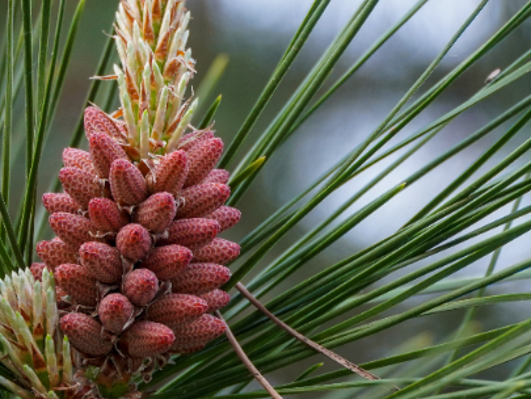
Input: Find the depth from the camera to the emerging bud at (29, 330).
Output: 0.200 m
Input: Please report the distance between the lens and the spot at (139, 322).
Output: 0.207 m
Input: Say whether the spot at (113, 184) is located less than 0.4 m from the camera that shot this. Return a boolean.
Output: true
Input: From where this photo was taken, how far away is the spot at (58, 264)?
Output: 0.210 m
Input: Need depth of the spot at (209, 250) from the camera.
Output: 0.211 m
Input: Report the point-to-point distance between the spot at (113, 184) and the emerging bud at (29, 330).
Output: 0.029 m
